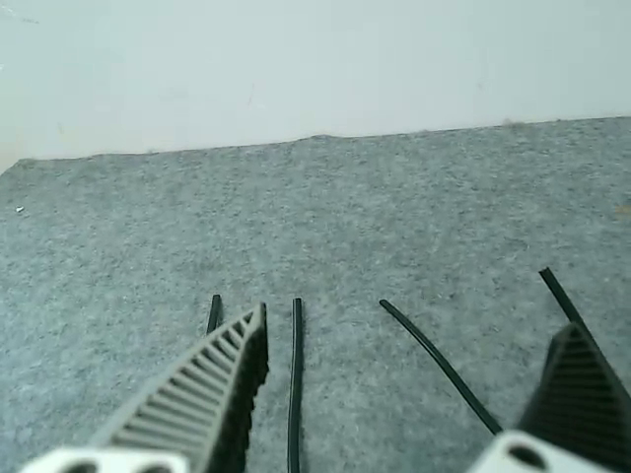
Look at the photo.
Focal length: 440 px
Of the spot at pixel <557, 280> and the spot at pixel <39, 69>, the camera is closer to the spot at pixel <557, 280>.
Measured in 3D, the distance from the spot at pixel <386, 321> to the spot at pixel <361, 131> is 246 millimeters.
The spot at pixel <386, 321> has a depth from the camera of 270 millimeters.
